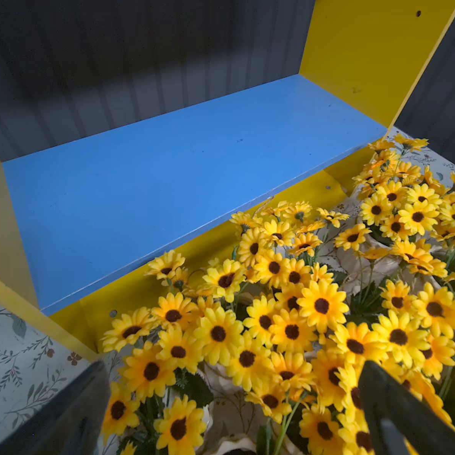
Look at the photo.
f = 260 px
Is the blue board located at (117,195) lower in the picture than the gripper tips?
No.

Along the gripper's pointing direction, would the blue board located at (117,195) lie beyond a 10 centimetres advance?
yes

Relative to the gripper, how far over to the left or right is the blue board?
12.6 centimetres to the left, more or less.

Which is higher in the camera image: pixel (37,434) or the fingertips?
The fingertips are higher in the camera image.

